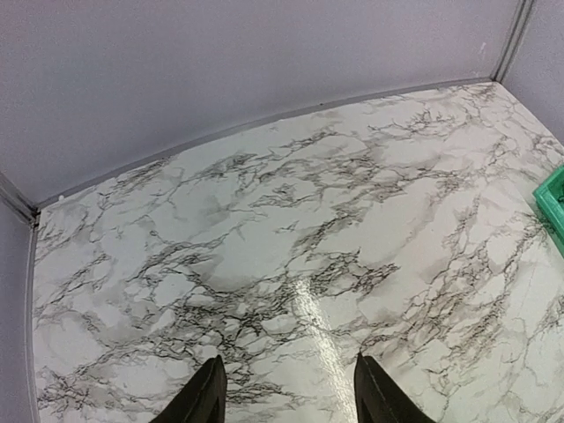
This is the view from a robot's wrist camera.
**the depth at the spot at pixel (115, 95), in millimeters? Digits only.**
386

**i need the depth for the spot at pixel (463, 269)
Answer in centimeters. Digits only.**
34.8

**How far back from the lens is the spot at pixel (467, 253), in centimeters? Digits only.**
35.9

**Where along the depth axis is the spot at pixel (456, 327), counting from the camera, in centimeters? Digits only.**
30.8

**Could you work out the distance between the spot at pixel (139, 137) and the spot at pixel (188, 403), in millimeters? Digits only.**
502

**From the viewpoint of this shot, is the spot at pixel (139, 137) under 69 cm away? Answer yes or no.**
Yes.

